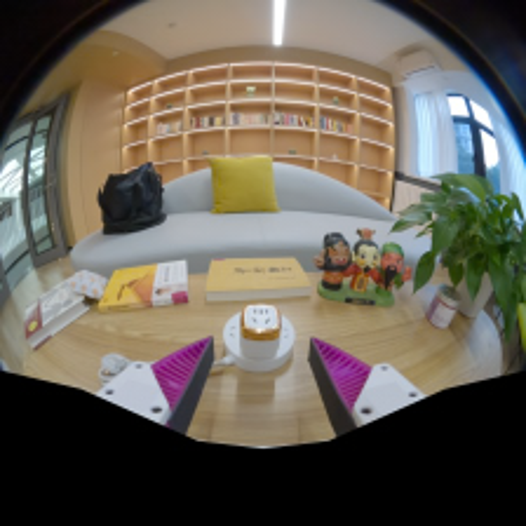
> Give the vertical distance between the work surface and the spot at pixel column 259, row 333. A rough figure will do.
0.08 meters
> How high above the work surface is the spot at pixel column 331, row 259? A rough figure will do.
0.08 meters
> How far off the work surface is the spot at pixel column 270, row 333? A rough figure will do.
0.08 meters
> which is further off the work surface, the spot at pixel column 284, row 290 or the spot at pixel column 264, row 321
the spot at pixel column 264, row 321
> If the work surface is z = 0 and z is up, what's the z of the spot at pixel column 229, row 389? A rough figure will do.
0.00 meters
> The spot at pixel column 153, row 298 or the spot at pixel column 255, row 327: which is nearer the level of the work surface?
the spot at pixel column 153, row 298
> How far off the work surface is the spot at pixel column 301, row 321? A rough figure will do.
0.00 meters
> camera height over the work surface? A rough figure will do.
0.24 meters
